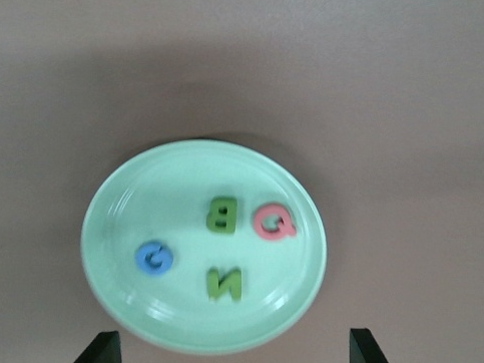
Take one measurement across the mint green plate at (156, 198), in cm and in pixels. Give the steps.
Physical size ≈ 19.7 cm
Edges: (81, 247), (326, 247)
Size in the image = 326 - 81 = 245 px
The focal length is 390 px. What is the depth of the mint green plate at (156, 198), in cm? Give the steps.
Distance from the camera = focal length * physical size / size in the image = 390 * 19.7 / 245 = 31.4 cm
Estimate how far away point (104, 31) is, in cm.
27.4
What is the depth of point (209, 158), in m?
0.306
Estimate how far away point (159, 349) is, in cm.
38.4
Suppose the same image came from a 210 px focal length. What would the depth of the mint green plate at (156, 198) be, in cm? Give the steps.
Distance from the camera = focal length * physical size / size in the image = 210 * 19.7 / 245 = 16.9 cm
